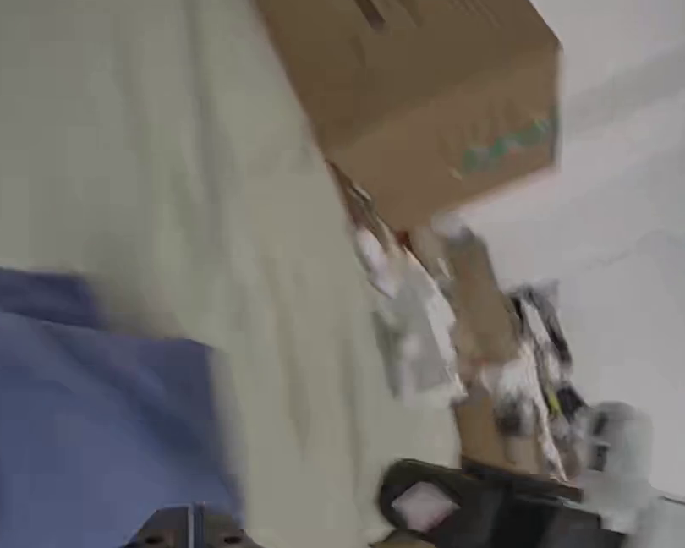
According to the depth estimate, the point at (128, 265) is 0.26 m from the camera.
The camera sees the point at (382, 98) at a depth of 0.89 m.
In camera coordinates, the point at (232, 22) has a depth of 0.71 m.
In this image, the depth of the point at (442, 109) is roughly 0.84 m.
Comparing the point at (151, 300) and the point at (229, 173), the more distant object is the point at (229, 173).
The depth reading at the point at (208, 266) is 0.34 m.
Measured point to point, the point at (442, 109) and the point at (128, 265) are 0.72 m apart.
